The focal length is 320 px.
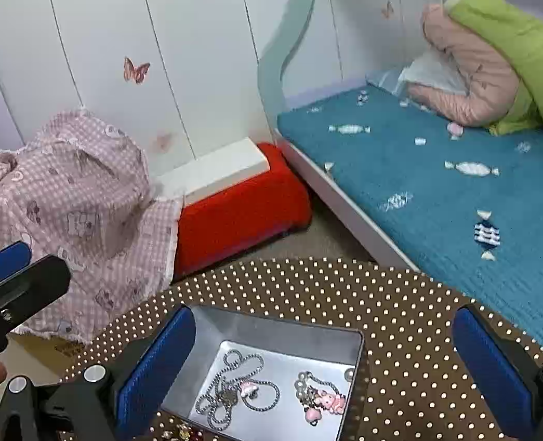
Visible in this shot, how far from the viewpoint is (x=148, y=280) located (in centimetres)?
104.0

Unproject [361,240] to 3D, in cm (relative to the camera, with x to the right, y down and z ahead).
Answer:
(26.9, 5.9, 93.3)

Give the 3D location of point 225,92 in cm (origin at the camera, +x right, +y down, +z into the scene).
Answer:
(-21.8, -56.7, 134.8)

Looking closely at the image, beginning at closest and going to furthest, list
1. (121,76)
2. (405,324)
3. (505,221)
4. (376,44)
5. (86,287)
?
(405,324)
(505,221)
(86,287)
(121,76)
(376,44)

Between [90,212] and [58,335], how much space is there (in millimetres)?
387

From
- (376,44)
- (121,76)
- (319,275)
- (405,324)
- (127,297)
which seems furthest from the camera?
(376,44)

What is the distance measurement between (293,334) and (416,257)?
541 millimetres

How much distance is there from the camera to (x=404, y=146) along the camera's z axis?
1.000 metres

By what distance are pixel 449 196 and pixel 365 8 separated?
1.096m

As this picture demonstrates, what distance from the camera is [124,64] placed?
1.137 metres

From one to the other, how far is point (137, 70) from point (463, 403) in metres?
1.447

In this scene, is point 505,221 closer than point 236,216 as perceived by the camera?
Yes

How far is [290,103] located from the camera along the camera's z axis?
4.740ft

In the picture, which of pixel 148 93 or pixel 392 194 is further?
pixel 148 93

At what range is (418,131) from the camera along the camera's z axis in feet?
3.463

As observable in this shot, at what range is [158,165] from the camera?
1426 millimetres

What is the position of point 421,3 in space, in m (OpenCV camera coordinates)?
(0.754, -1.181, 1.294)

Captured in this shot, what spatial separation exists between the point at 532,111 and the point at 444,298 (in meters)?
1.059

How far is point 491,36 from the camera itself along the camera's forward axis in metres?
0.782

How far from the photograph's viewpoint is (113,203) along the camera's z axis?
969 millimetres

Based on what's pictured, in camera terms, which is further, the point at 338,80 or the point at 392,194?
the point at 338,80

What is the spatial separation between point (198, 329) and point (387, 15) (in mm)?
1665

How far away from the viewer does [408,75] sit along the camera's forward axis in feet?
3.821
